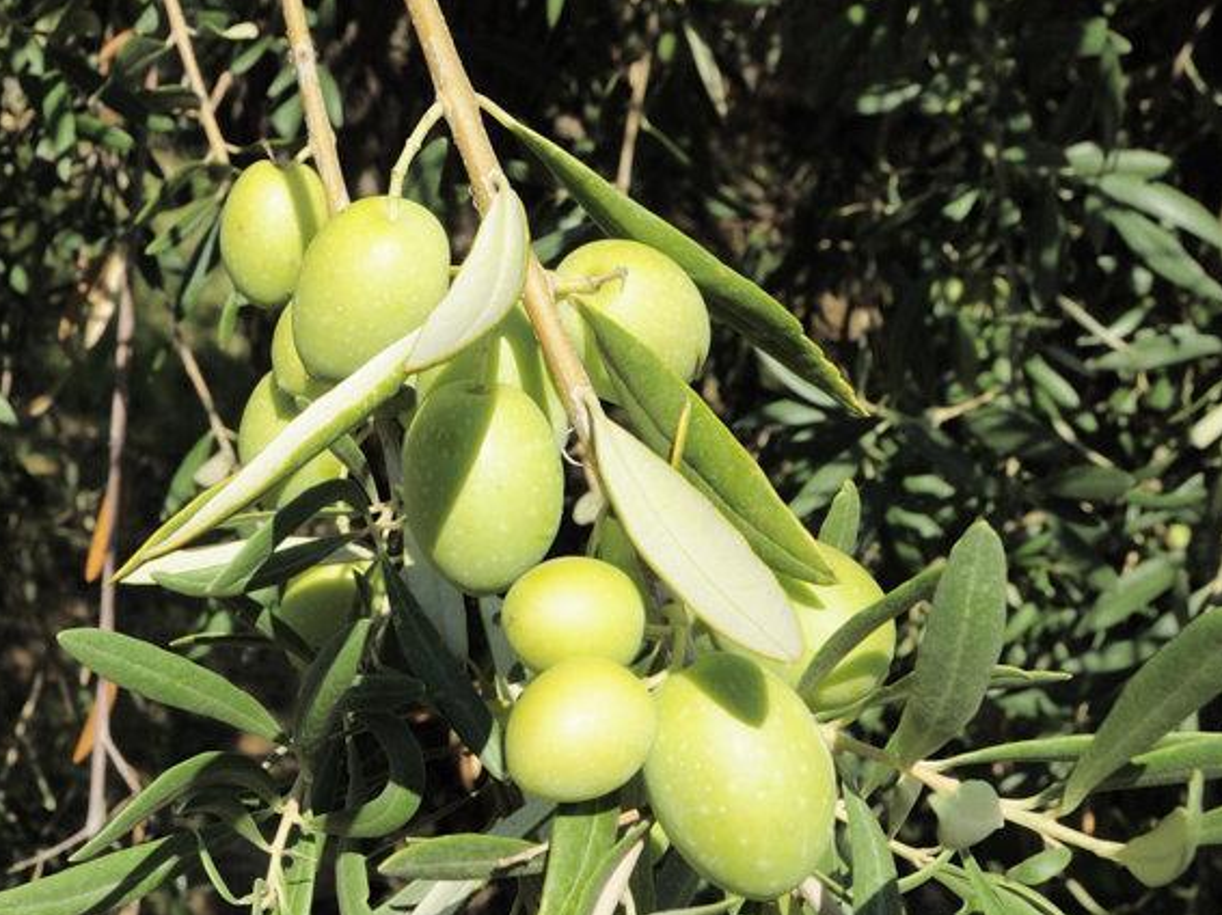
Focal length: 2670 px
Tell me how far it is between the point at column 277, row 799 and the bunch of olives located at column 519, row 521. [centimeters] Digits only. Answer: 8.2
farther from camera: the point at column 277, row 799 or the point at column 776, row 840? Answer: point at column 277, row 799
Compute the depth of the bunch of olives located at column 519, row 521 in camera coordinates. [centimeters] Digits only. Answer: 27.6
Need depth of the olive fruit located at column 741, row 775 from the camera. [centimeters] Digits only. Answer: 26.5
Please estimate how far the point at column 579, row 892 lies from the olive fruit located at column 741, row 775. [centimeters] Digits only. Answer: 2.8
